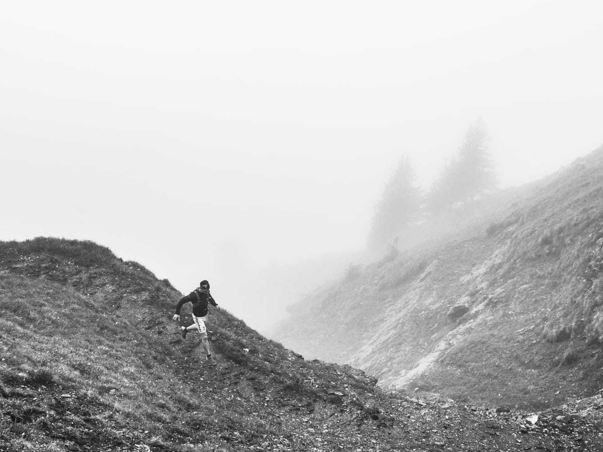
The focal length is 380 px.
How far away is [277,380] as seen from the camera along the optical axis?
56.6 feet

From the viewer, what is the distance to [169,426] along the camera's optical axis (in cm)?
1192

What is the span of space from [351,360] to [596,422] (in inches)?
1165

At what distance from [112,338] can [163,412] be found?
21.8 ft

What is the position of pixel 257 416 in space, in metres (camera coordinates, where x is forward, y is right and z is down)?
(14.57, -1.58, 7.21)

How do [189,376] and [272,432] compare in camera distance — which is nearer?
[272,432]

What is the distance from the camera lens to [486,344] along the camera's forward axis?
24.5 meters

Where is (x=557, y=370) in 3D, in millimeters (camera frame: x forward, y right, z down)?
(17940, 13107, 7412)

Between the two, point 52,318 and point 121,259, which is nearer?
point 52,318

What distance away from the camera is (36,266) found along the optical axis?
76.3ft

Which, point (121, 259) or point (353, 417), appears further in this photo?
point (121, 259)

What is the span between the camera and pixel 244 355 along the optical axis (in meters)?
18.6

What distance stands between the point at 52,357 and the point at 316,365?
11.3 metres

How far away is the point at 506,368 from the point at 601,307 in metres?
6.15

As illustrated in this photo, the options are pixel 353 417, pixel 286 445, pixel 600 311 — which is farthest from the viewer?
pixel 600 311

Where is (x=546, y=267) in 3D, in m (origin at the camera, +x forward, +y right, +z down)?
(28.00, 19.34, 3.25)

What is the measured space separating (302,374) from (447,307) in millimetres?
21898

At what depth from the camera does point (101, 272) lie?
77.4ft

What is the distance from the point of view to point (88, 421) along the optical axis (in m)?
10.8

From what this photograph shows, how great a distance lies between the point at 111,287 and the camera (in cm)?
2248

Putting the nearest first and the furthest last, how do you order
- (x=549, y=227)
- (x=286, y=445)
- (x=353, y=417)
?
(x=286, y=445) → (x=353, y=417) → (x=549, y=227)

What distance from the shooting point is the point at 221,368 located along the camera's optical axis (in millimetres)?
17649

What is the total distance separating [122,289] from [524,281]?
28.2 m
